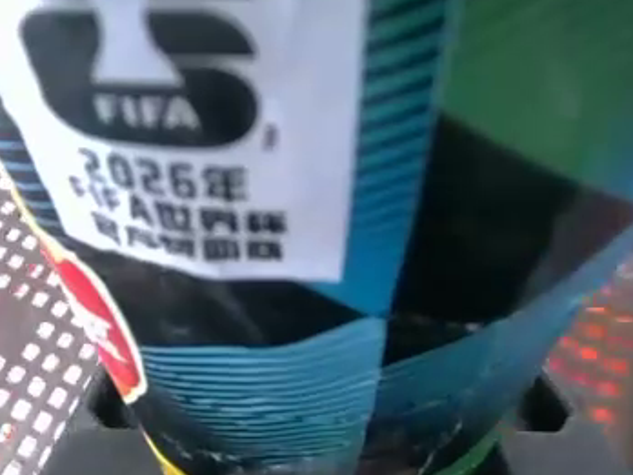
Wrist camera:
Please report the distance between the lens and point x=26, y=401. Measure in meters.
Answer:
About 0.250 m.
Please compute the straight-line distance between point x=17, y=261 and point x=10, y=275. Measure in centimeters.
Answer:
approx 0.8 cm
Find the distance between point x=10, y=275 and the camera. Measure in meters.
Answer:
Maybe 0.273 m.
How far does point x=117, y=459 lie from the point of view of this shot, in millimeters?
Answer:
Roughly 75 mm.
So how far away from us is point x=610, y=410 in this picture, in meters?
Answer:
Around 0.236 m.
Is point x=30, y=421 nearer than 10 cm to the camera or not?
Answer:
No
